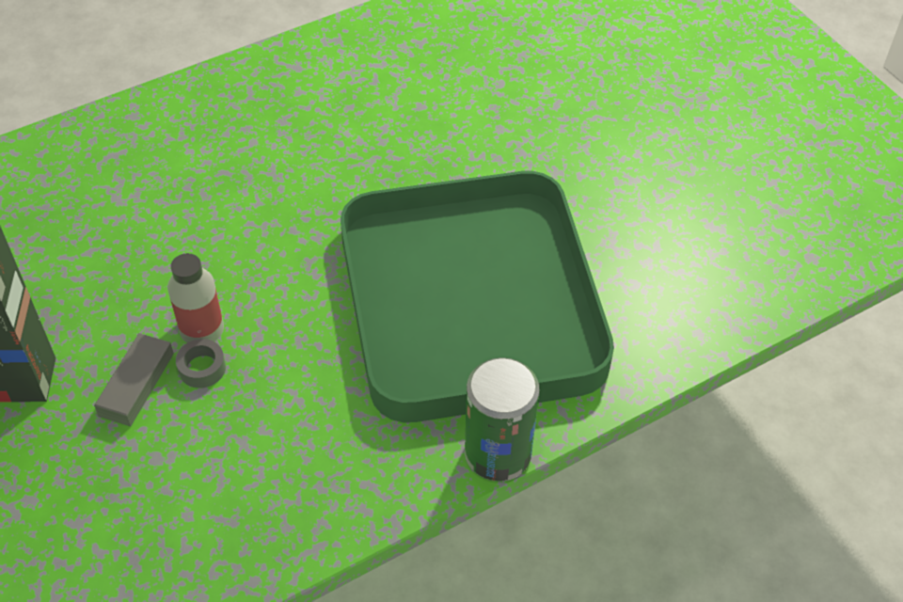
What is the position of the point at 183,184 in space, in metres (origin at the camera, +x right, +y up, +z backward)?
(-0.310, 0.135, -1.450)

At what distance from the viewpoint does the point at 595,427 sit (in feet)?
4.11

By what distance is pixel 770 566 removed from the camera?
1862 mm

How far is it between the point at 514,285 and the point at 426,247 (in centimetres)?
10.9

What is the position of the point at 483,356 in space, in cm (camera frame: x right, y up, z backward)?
(3.4, -5.8, -130.1)

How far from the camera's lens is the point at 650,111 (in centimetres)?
153.1

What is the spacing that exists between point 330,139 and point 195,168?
0.536 feet

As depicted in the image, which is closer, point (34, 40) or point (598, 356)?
point (598, 356)

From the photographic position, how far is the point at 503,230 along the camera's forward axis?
140.7cm

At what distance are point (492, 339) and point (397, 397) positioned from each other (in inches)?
4.82

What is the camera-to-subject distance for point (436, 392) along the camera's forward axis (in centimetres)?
127.4

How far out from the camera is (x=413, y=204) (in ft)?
4.66

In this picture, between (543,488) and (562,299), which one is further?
(543,488)

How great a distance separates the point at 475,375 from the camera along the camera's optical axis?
114.3 cm

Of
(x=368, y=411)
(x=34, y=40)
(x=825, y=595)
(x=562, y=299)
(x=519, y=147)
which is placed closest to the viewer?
(x=368, y=411)

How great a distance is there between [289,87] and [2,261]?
516mm

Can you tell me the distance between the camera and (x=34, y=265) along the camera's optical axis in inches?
54.10
